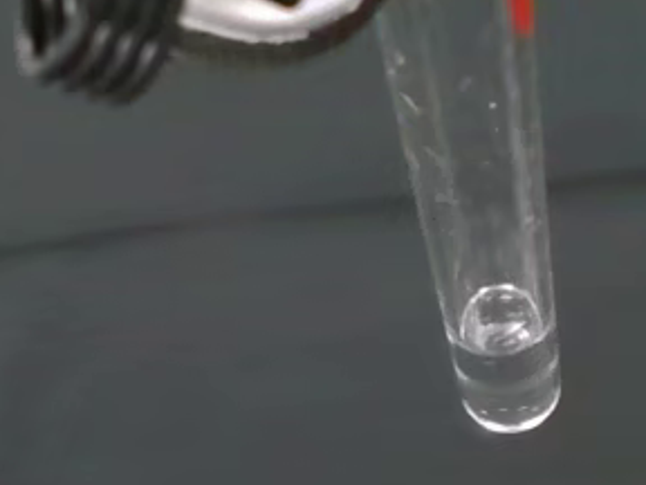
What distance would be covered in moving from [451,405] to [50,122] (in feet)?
0.794

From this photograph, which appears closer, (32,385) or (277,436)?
(277,436)

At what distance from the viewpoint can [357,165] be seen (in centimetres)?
55.2

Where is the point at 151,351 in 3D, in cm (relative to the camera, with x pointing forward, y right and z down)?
(51.9, -6.6, 4.2)

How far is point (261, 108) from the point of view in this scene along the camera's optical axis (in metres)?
0.584

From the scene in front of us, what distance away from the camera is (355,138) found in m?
0.561

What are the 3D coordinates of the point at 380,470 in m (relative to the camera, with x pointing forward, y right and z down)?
(0.465, 0.020, 0.078)

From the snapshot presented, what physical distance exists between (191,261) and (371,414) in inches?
4.23

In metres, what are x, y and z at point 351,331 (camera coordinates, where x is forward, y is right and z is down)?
(0.503, 0.010, 0.033)

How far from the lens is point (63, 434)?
50.6 cm

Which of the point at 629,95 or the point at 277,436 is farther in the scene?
the point at 629,95

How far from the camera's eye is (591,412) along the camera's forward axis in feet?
1.509

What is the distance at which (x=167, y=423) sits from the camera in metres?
0.497

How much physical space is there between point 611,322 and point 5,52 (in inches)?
12.68

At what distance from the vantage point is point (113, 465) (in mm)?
491

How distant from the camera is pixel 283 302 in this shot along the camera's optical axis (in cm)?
51.9

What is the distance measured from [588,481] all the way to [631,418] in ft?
0.088

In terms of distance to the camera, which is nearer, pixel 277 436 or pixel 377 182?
pixel 277 436

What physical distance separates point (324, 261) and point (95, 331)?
9.4 centimetres

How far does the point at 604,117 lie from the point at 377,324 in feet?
0.396

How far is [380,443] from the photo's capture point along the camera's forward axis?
47.1cm
